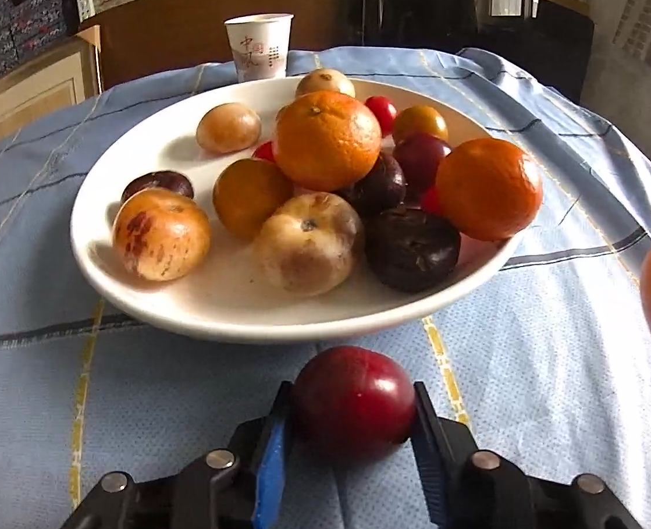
(1) Say the depth of point (532, 323). I need it in inches.
Solution: 5.9 inches
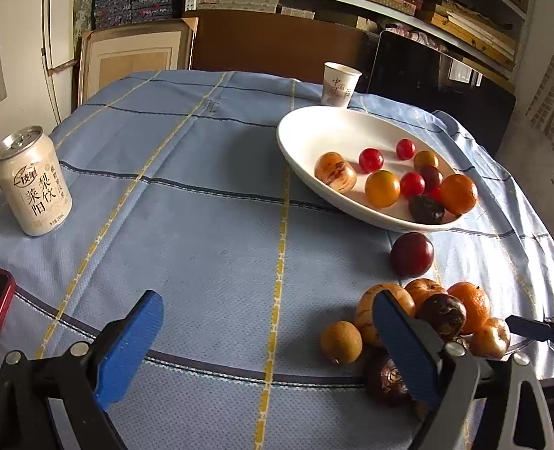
(2) Say the depth of point (382, 211). I need it in inches.
Solution: 10.5 inches
